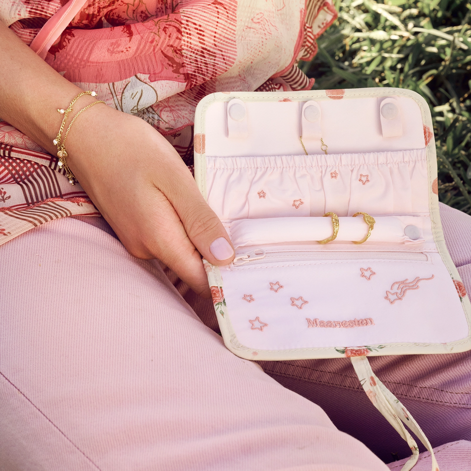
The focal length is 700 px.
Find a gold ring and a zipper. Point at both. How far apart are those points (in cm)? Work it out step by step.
Gold ring: at (370, 223), depth ≈ 45.5 cm
Zipper: at (321, 255), depth ≈ 44.8 cm
Offset across the image ≈ 3.8 cm
Depth offset = 45.5 - 44.8 = 0.7 cm
Straight-line distance = √(offset across the image² + depth offset²) = √(3.8² + 0.7²) = 3.9 cm
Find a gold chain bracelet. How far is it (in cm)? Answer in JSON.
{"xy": [60, 139], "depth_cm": 45.3}
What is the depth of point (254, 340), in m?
0.41
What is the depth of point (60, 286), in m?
0.40
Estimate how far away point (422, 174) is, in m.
0.48
